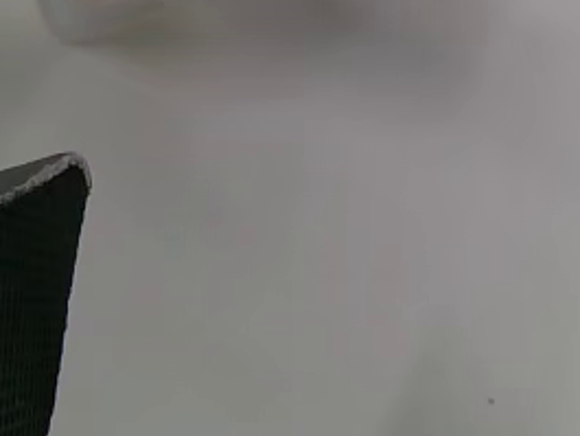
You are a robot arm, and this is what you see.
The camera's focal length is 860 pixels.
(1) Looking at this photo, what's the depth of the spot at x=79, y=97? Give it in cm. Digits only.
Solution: 18.2
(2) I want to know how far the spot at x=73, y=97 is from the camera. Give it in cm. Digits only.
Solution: 18.2
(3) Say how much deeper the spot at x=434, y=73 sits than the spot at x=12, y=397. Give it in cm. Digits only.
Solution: 11.0
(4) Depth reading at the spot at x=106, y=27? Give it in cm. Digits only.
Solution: 18.8
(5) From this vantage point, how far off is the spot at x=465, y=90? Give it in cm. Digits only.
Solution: 18.6
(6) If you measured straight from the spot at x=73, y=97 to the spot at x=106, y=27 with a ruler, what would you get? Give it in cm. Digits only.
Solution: 1.8
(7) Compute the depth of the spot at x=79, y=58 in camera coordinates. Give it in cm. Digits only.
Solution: 18.5
